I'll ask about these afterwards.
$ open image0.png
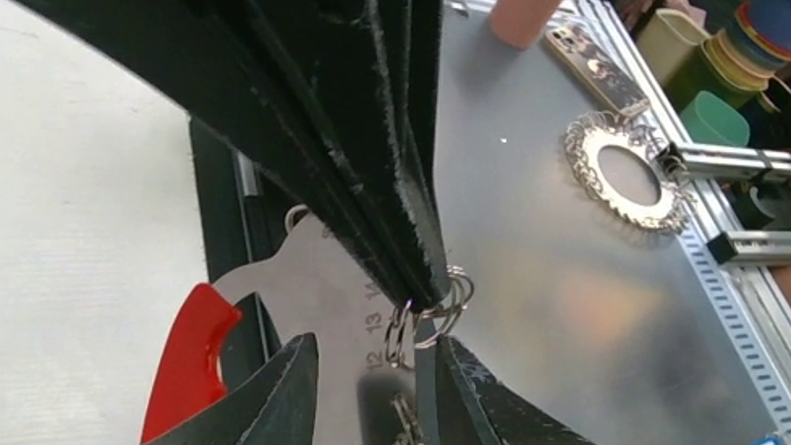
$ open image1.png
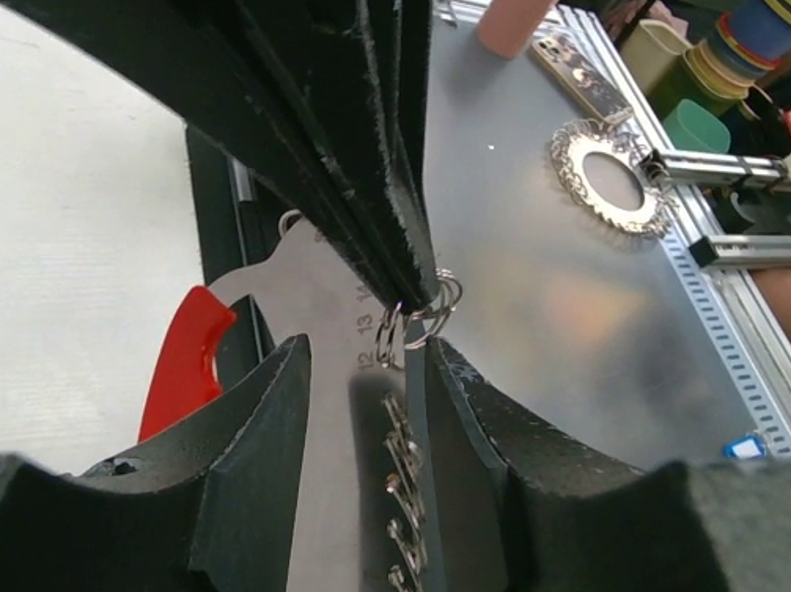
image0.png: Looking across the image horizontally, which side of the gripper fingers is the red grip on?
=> left
